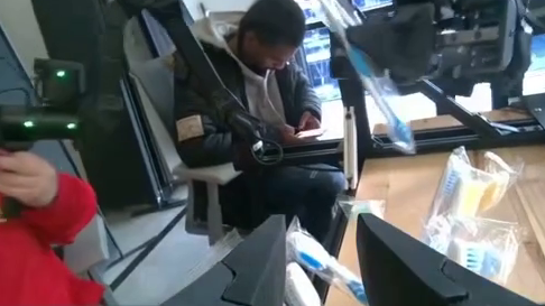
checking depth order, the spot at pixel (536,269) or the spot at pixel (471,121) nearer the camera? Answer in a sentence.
Between the spot at pixel (536,269) and the spot at pixel (471,121), the one that comes first in depth is the spot at pixel (536,269).
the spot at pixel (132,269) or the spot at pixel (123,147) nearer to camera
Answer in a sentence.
In the depth comparison of the spot at pixel (132,269) and the spot at pixel (123,147), the closer one is the spot at pixel (132,269).
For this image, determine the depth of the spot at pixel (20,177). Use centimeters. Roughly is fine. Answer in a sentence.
From the lens, the spot at pixel (20,177) is about 46 centimetres away.
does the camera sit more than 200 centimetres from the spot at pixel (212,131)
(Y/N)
N
